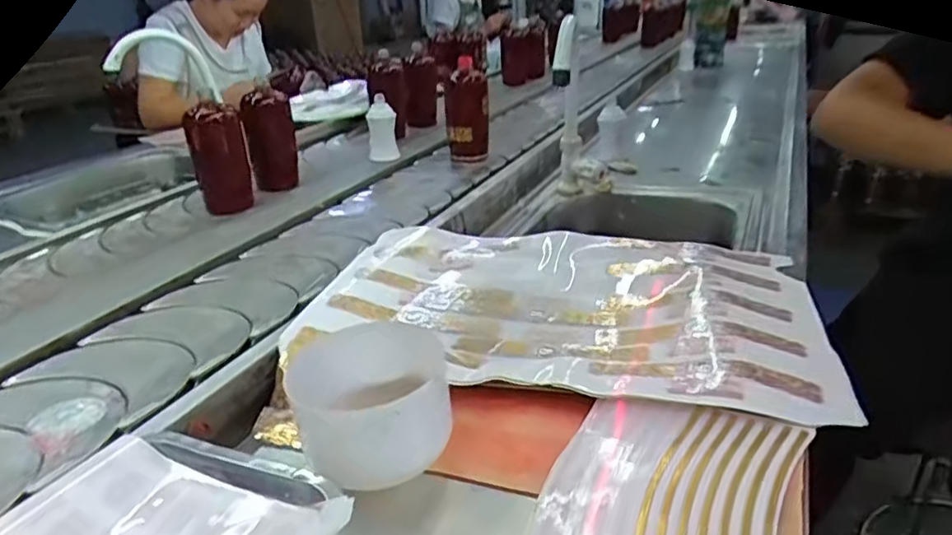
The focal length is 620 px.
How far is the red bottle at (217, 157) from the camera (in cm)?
104.7
